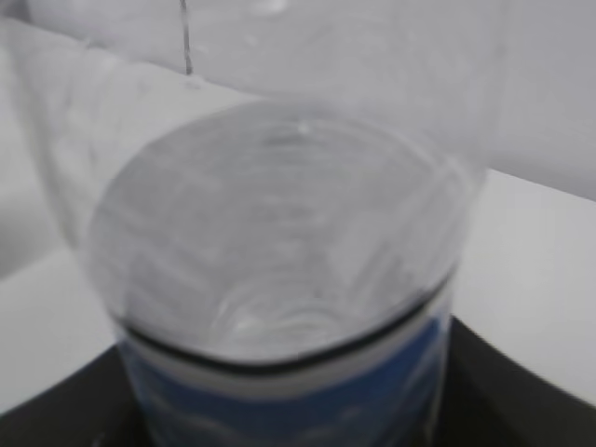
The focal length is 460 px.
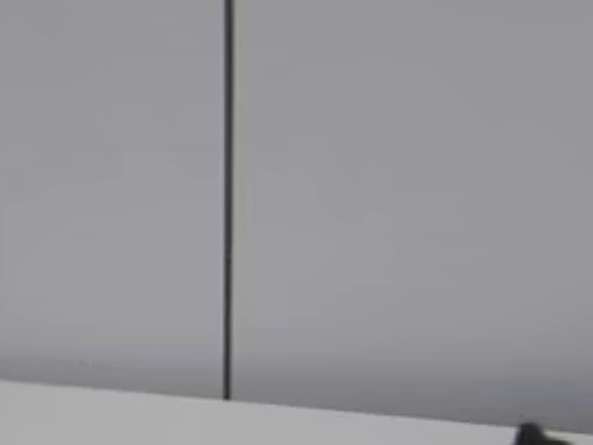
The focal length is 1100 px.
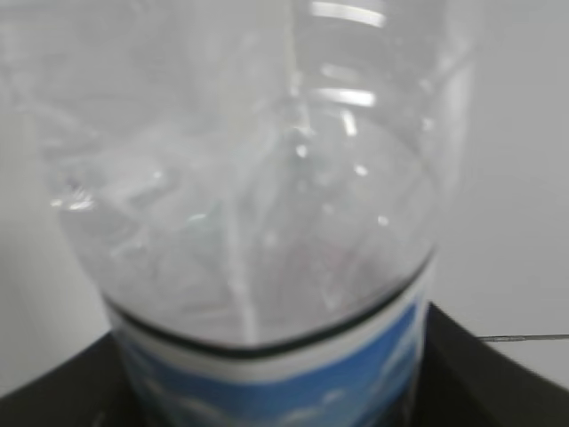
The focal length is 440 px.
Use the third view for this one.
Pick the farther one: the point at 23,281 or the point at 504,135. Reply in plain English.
The point at 504,135 is further.
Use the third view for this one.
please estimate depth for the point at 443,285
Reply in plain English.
34.8cm.
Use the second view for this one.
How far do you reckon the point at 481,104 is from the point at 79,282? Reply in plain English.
The distance is about 22.2cm.
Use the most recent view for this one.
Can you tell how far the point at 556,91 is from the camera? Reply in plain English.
Roughly 34.7cm from the viewpoint.
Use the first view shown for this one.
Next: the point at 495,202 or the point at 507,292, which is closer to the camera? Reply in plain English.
Going with the point at 507,292.
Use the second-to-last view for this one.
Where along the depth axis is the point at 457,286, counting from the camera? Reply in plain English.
About 56.5cm.
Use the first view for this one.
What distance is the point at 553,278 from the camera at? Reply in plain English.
The camera is 21.5cm from the point at 553,278.
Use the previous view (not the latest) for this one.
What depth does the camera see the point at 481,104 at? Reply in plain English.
I'd estimate 52.4cm.
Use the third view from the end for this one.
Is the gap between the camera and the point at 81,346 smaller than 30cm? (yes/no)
Yes.
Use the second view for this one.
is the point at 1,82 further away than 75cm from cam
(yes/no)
No.
